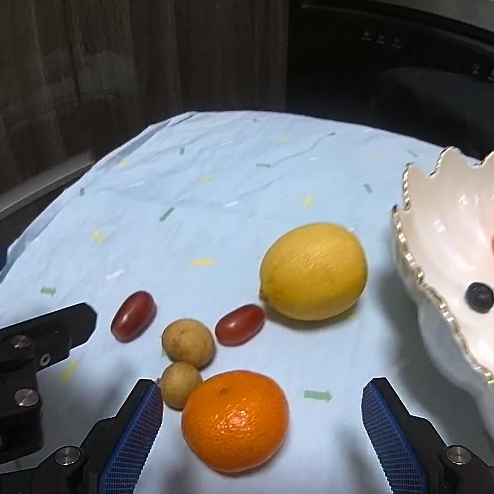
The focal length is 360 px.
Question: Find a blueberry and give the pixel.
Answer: <480, 295>

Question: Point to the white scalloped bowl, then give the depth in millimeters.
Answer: <441, 330>, 131 mm

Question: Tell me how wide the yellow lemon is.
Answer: 59 mm

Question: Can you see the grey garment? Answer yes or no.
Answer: no

